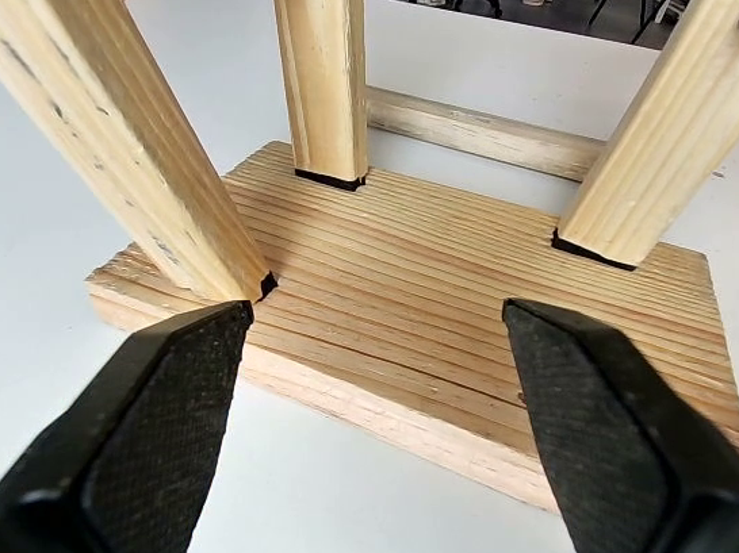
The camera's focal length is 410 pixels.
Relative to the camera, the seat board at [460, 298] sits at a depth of 17.0 centimeters.
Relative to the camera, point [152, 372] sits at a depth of 6.2 centimeters.
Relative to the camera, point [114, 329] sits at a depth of 17.5 centimeters.
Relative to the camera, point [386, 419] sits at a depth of 14.0 centimeters.
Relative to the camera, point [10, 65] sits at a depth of 9.5 centimeters.
